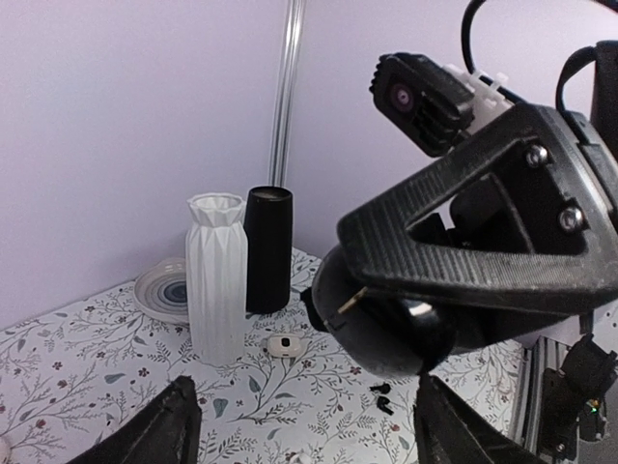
[request] Is the gripper going to be short of the dark cylinder @ (x=268, y=203) even after moving 200 millimeters in the direction it points? Answer yes or no.
[reply] Yes
[request] how much left or right till im lined up with the dark cylinder @ (x=268, y=203)
In millimetres, please.
[reply] 58 to the left
[request] How far in front of the tool tip does the white vase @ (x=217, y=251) sit along the gripper's axis, ignoring sideways offset? In millimetres, please.
[reply] 260
